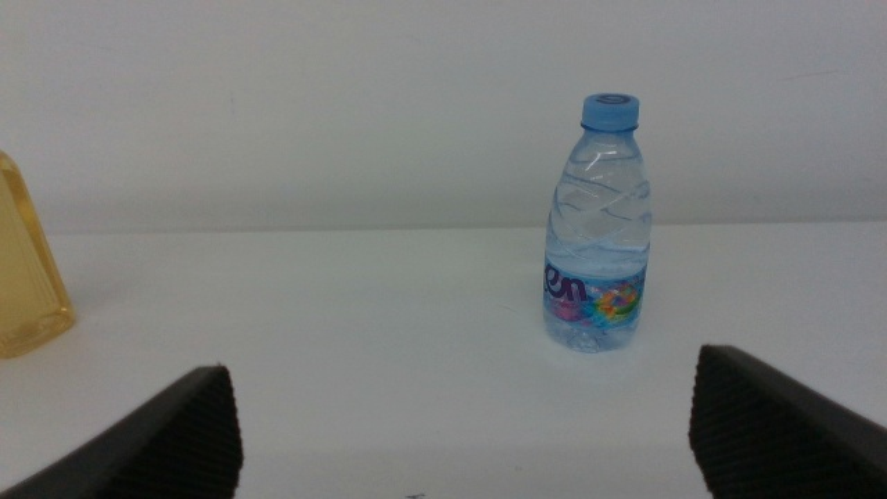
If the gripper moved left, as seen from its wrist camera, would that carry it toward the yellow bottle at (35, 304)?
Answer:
yes
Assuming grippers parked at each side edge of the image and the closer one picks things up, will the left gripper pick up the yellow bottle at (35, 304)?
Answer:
yes
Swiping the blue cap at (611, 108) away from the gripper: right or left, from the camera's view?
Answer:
right
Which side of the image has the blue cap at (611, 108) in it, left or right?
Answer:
right
